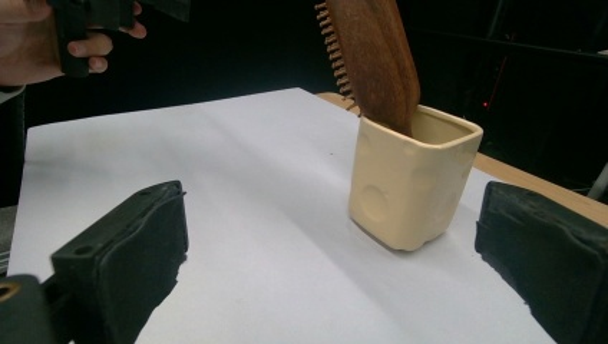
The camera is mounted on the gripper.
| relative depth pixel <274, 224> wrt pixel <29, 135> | -14.1 cm |
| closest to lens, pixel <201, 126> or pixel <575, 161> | pixel <201, 126> |
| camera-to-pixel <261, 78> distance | 126.5 cm |
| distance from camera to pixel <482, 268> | 27.1 cm |
